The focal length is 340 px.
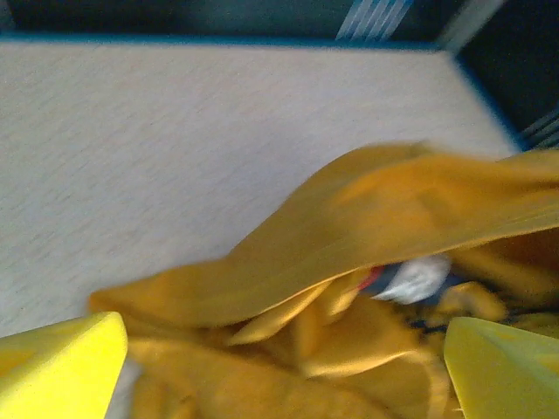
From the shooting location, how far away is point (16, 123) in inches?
13.56

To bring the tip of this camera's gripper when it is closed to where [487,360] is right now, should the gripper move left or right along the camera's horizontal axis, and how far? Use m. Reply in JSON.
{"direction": "right", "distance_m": 0.045}

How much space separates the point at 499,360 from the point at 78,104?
436mm

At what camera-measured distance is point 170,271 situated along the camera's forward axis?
0.321 metres

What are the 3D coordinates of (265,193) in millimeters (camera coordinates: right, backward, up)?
(-16, -403, 19)

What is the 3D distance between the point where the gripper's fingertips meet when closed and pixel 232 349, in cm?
20.8

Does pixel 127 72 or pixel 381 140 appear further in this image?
pixel 381 140

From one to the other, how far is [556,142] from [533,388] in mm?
729

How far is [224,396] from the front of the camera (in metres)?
0.261

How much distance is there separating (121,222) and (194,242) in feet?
0.239

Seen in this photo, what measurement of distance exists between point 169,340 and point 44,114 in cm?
27.7

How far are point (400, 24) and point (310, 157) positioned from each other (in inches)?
15.84

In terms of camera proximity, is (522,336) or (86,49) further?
(86,49)

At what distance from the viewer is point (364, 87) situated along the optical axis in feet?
1.845

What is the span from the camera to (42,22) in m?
0.413

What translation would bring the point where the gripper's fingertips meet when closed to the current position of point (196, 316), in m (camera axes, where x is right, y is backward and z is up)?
(-0.070, -0.190, -0.055)

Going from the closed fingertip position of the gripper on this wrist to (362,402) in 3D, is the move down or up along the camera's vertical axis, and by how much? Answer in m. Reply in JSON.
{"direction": "down", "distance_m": 0.114}

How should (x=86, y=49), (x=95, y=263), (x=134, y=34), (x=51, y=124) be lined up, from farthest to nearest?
(x=134, y=34) → (x=86, y=49) → (x=51, y=124) → (x=95, y=263)

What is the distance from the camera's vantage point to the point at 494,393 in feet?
0.237

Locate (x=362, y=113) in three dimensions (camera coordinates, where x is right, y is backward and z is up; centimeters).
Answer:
(12.9, -52.9, 14.8)

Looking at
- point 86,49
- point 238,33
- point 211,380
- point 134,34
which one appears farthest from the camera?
point 238,33

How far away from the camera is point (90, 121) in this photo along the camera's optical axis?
0.373 metres

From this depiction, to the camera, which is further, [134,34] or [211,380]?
[134,34]

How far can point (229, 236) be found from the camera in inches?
14.29

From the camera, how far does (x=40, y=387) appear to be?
6.4 cm

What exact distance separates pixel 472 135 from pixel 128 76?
561 mm

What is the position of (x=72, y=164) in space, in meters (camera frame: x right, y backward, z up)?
(-0.211, -0.344, 0.045)
